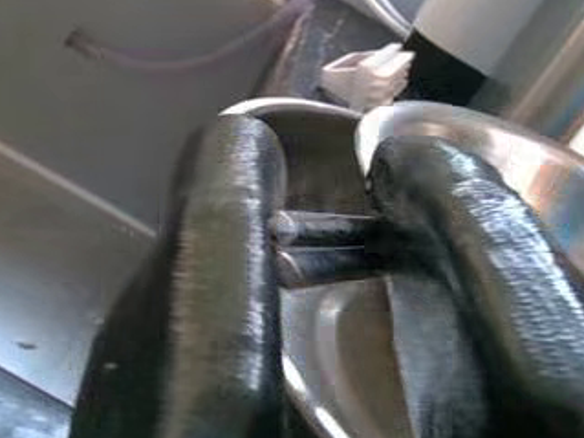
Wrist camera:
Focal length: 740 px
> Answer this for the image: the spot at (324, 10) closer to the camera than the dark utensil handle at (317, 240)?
no
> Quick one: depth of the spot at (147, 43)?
19.9 inches
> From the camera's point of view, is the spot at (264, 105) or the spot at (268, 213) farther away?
the spot at (264, 105)
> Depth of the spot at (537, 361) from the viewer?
2.5 inches
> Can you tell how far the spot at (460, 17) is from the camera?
16.2 inches
